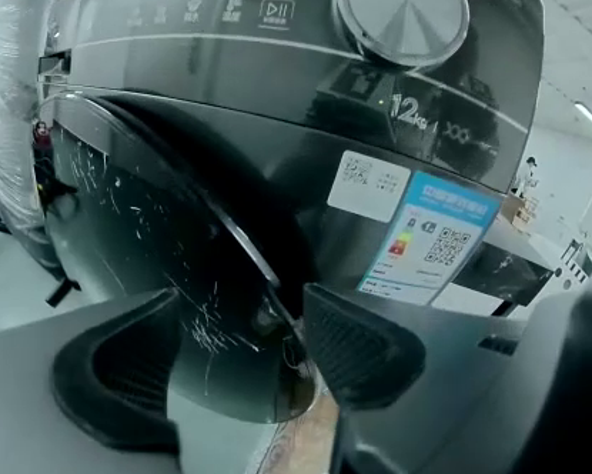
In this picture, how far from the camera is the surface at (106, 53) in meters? 0.092
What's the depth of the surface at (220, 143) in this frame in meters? 0.122
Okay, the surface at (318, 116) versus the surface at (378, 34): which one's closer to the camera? surface at (378, 34)
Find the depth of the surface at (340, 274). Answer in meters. 0.156
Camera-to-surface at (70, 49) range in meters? 0.089
